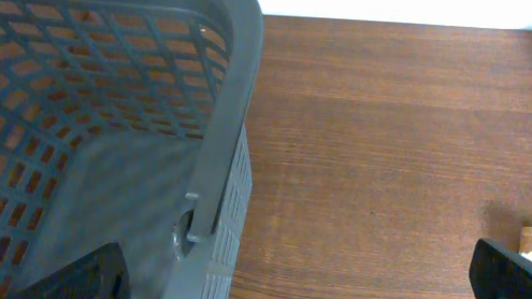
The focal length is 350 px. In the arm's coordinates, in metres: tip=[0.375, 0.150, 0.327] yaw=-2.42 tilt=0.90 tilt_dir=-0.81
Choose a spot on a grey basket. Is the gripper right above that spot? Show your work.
Grey basket: at (110, 39)
Going straight down, the gripper lands at: (313, 293)
Offset right in the image ≈ -0.172 m
Offset up in the image ≈ 0.195 m
Image right, in the arm's axes = (cos(yaw), sin(yaw)) = (cos(-2.42), sin(-2.42)) = (-0.751, -0.661)
Image up, in the arm's axes = (-sin(yaw), cos(yaw)) = (0.661, -0.751)
Move = offset right * image right + offset up * image up = -0.172 * (-0.751, -0.661) + 0.195 * (0.661, -0.751) = (0.258, -0.033) m
Target = tip + move = (0.375, 0.150) + (0.258, -0.033) = (0.633, 0.117) m
Length of the move = sqrt(0.258^2 + (-0.033)^2) = 0.260 m
Lined up (within 0.02 m)? 0.260 >= 0.02, so no
